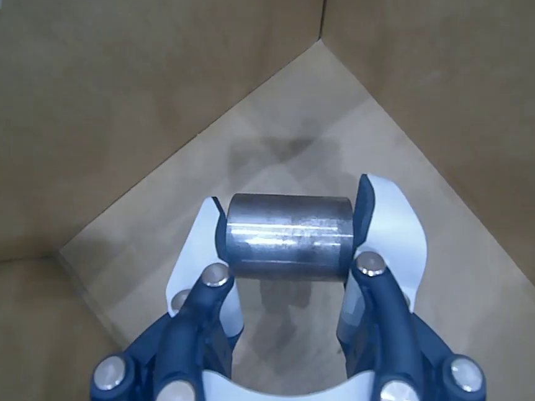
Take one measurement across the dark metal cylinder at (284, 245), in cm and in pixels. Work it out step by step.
Actual span ≈ 3.2 cm
Opposite edges: (283, 279), (286, 195)
Apparent span = √((286 - 283)² + (279 - 195)²) = 84 px
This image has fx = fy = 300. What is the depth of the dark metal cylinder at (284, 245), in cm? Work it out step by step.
Depth = focal length · actual span / apparent span = 300 · 3.2 / 84 = 11.4 cm
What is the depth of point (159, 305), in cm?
19.9
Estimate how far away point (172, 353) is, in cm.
6.8
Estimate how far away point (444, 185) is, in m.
0.22
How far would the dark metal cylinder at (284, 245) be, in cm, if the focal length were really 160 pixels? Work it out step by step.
Depth = focal length · actual span / apparent span = 160 · 3.2 / 84 = 6.1 cm
